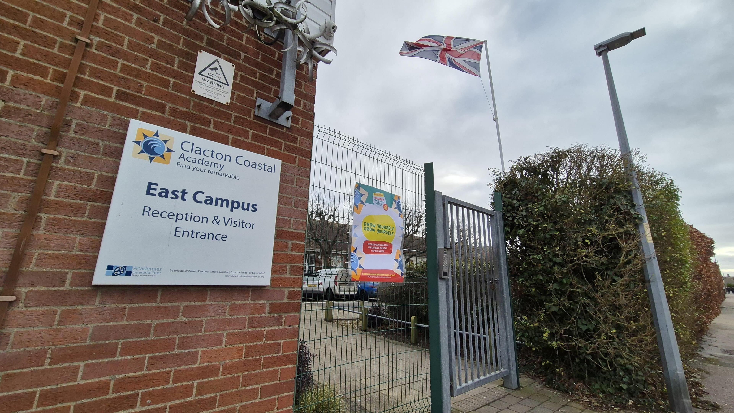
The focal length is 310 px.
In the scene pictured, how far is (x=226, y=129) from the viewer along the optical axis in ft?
6.84

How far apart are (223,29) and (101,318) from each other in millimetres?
1949

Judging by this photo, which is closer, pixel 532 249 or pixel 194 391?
pixel 194 391

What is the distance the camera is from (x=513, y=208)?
473 centimetres

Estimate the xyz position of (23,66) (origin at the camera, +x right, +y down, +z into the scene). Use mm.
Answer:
(-1701, -694, 1540)

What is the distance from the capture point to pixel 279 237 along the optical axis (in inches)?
86.4

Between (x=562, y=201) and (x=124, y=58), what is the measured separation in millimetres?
4844

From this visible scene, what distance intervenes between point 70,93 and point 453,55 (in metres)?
7.84

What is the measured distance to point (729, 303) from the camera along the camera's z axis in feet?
74.6

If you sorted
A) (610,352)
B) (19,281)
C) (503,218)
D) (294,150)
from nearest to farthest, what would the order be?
(19,281) < (294,150) < (610,352) < (503,218)

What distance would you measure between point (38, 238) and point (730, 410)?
6.63 m

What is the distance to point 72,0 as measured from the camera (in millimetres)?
1706

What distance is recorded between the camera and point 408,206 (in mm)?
3770

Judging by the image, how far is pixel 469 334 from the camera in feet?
11.2

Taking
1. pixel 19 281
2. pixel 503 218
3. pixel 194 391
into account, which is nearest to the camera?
pixel 19 281

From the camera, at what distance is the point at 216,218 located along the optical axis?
1.93 m

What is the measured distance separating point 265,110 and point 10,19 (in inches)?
50.4

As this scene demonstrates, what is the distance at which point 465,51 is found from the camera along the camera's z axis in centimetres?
799

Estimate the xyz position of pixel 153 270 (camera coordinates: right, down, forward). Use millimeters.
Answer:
(-1163, 350, 1692)

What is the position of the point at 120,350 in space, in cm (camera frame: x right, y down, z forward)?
(-127, 74, 160)

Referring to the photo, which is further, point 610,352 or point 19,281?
point 610,352

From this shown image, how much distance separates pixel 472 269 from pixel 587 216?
183 cm

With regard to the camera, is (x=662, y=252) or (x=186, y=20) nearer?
(x=186, y=20)
